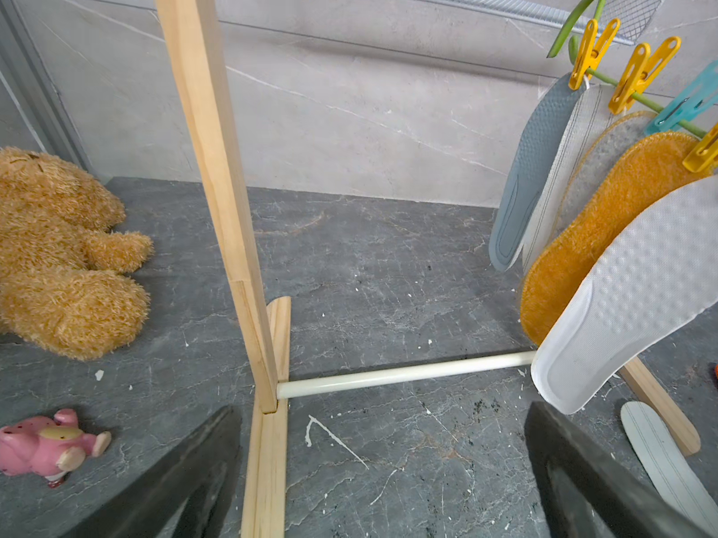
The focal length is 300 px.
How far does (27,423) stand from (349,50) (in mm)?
503

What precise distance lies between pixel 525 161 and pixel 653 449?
1.032 ft

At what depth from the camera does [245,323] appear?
20.3cm

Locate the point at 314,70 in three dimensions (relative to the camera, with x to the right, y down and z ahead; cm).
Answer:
(-6.4, -28.0, 45.0)

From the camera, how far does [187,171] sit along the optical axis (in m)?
0.547

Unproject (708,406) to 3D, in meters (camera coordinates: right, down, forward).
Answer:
(0.421, 0.156, 0.331)

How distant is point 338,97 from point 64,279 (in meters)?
0.393

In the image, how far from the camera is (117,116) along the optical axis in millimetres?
490

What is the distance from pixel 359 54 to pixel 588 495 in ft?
1.675

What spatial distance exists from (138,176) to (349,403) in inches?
20.38

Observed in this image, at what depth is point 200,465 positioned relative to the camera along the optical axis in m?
0.078

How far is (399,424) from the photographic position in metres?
0.296

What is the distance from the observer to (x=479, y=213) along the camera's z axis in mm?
565

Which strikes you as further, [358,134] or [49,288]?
[358,134]

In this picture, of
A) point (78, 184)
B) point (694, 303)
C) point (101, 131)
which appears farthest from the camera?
point (101, 131)

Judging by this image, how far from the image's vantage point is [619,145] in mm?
229

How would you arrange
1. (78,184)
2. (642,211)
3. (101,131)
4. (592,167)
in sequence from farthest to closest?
(101,131), (78,184), (592,167), (642,211)

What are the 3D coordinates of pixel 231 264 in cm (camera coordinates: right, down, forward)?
(-6.8, -0.3, 17.1)

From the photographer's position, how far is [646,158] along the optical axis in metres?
0.209

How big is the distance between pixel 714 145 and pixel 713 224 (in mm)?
52

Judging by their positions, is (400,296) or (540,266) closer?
(540,266)

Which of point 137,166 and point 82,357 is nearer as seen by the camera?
point 82,357

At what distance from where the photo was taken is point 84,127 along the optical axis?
19.68 inches
